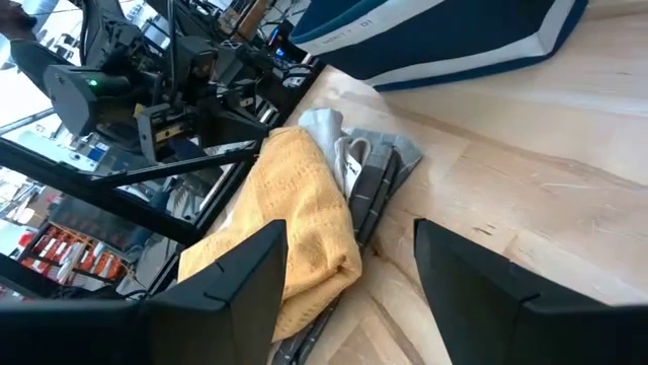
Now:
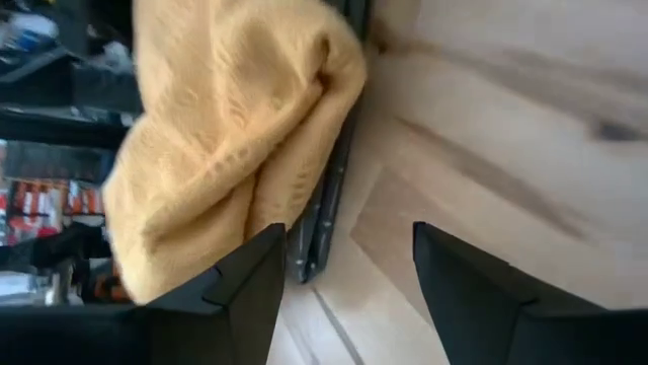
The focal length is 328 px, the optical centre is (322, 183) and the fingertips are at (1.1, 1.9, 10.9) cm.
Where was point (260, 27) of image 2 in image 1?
[318, 234]
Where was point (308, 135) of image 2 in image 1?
[321, 290]
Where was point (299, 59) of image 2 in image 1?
[330, 257]
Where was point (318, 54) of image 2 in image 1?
[340, 260]
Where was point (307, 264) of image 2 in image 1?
[291, 361]
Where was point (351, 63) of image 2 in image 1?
[355, 268]
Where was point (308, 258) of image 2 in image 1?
[293, 357]
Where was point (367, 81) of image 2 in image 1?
[360, 276]
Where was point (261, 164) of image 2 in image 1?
[292, 296]
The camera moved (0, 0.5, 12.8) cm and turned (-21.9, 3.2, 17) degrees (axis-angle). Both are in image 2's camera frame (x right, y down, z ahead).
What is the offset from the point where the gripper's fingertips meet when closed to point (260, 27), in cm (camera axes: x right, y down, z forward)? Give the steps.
Same point in image 1: (318, 234)
Lens distortion: small
With the camera's turn undone = (318, 234) rotated by (21.9, -3.2, -17) degrees = (296, 110)
Disparity in y = 110 − 27 = 83 px
Pixels from centre = 110 − 183 = -73 px
Depth = (focal length × move down − pixels from centre × move ahead) ÷ disparity = (328 × 0.5 − (-73) × 12.8) ÷ 83 = (164 − (-934.4)) ÷ 83 = 1098.4 ÷ 83 = 13.2 cm
Right of the camera = (x − centre x) × depth ÷ focal length = (260 − 322) × 13.2 ÷ 328 = -2.5 cm
Down from the camera = (y − centre y) × depth ÷ focal length = (27 − 183) × 13.2 ÷ 328 = -6.3 cm
Offset = (right, down, depth) − fingertips = (-2.5, -6.3, 13.2) − (1.1, 1.9, 10.9) = (-3.6, -8.2, 2.3) cm
Would the fingertips close on that exact spot? no
